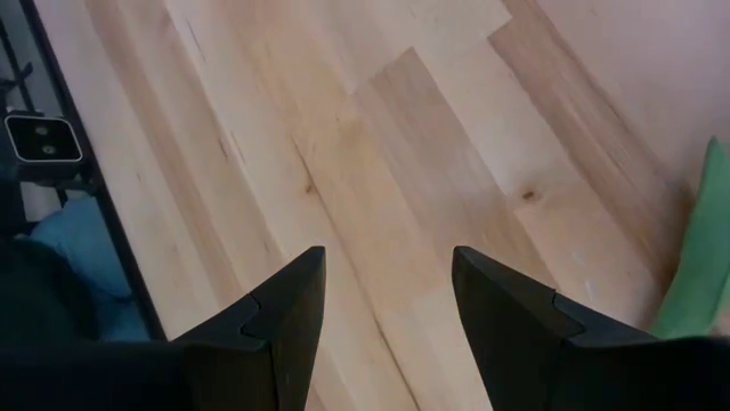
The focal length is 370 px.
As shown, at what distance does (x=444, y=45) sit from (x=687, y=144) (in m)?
0.11

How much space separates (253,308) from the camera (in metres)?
0.07

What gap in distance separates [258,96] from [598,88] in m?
0.18

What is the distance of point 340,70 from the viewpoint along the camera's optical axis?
0.679 ft

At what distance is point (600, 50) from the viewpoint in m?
0.15

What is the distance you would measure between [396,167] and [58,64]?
0.35 m

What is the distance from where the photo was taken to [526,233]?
168mm

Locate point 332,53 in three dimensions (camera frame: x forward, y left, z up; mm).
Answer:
(208, 17, 84)

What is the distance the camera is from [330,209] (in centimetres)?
21.6

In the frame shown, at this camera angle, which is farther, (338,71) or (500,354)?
(338,71)

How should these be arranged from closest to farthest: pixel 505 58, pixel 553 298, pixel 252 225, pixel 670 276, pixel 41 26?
1. pixel 553 298
2. pixel 670 276
3. pixel 505 58
4. pixel 252 225
5. pixel 41 26

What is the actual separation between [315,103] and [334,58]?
2.7 centimetres

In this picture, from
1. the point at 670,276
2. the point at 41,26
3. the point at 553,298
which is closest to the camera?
the point at 553,298

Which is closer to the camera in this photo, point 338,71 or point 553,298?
point 553,298

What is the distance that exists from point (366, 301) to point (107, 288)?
58.9cm

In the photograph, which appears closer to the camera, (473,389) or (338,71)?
(473,389)

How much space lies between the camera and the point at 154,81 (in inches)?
10.98

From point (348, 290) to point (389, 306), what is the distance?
26 millimetres

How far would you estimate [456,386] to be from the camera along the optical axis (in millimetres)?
188

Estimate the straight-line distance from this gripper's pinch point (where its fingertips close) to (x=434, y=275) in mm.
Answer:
87

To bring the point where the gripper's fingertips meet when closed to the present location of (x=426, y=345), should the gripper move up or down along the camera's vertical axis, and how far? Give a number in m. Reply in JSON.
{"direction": "down", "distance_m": 0.056}

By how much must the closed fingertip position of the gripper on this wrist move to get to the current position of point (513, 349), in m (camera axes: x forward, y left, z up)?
(-0.036, -0.020, -0.011)

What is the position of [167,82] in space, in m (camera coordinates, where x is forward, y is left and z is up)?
(0.273, 0.145, 0.089)

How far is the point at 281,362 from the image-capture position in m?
0.06

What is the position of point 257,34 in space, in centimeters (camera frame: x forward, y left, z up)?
(23.2, 6.6, 10.5)

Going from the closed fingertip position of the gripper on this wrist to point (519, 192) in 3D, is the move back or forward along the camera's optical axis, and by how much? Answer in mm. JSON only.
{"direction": "forward", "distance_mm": 60}

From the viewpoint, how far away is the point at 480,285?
3.39 inches
